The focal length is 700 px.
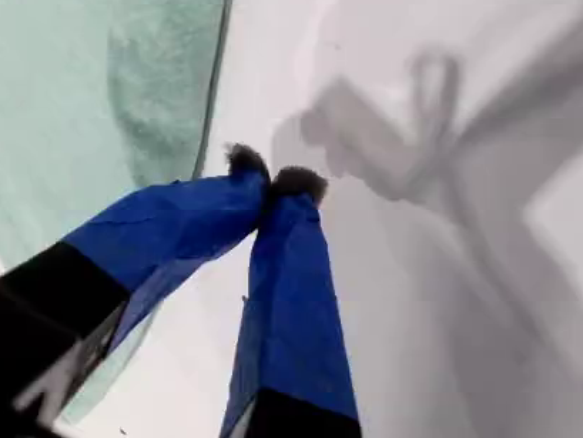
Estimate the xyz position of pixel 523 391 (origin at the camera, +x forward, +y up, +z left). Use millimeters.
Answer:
(165, -40, -54)

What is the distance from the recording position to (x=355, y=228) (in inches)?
7.46

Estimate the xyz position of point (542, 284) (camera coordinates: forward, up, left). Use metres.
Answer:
(0.155, -0.014, -0.055)

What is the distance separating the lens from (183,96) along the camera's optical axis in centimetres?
22.4

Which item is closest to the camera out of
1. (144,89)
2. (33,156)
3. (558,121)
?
(558,121)

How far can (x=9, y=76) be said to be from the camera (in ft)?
1.039

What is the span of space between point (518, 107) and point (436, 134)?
20 mm

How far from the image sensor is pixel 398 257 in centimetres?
18.2

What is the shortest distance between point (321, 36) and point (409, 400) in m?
0.099

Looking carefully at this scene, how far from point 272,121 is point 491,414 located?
0.098 meters

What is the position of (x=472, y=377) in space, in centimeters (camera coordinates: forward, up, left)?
(17.4, -3.9, -4.5)

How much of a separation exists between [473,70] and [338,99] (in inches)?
1.55

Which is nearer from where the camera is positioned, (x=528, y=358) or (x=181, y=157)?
(x=528, y=358)

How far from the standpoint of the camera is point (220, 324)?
24.5 centimetres

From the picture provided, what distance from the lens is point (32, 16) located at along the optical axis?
28.8 centimetres

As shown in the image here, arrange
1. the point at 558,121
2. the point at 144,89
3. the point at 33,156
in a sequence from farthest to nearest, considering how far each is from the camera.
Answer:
the point at 33,156 → the point at 144,89 → the point at 558,121

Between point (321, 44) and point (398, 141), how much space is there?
0.033 metres

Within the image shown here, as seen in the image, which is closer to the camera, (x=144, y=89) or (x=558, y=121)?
(x=558, y=121)

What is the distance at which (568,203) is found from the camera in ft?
0.484

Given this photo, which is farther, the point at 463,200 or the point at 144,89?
the point at 144,89

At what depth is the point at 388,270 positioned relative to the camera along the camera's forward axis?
0.185 meters

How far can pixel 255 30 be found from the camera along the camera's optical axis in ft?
0.653

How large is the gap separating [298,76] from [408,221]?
5.0 cm
